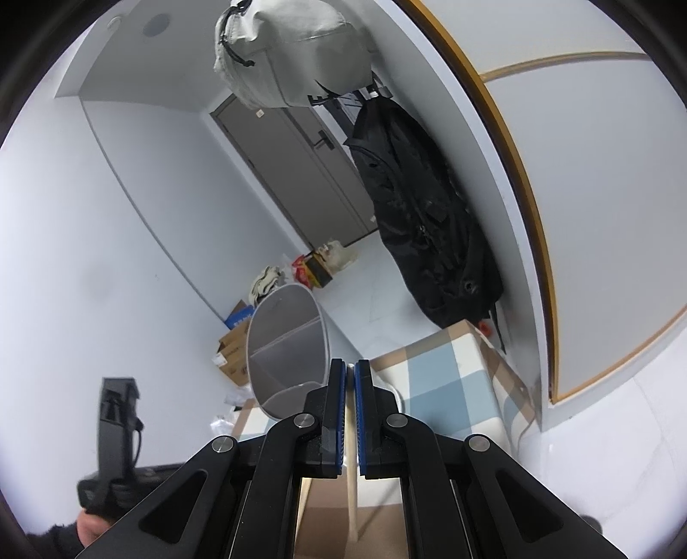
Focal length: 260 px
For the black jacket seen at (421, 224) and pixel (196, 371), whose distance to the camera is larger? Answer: pixel (196, 371)
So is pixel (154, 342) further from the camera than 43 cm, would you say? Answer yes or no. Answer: yes
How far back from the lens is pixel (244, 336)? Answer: about 1.128 m
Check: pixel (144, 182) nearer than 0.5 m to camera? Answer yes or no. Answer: no
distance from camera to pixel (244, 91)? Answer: about 0.293 m
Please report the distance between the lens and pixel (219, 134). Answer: about 2.019 m
